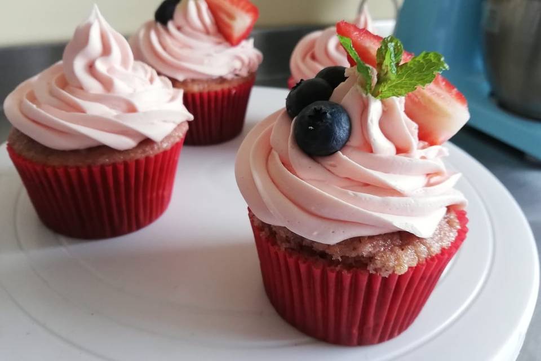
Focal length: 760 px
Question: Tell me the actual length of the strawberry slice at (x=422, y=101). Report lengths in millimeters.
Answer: 49mm

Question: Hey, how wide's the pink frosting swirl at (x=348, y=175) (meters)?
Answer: 0.065m

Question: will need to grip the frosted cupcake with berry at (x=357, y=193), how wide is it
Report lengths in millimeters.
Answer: 69mm

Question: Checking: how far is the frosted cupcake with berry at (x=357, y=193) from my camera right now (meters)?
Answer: 0.217m

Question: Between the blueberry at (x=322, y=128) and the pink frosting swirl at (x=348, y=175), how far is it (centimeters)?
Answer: 1.6cm

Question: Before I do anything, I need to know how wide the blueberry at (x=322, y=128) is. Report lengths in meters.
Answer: 0.017m

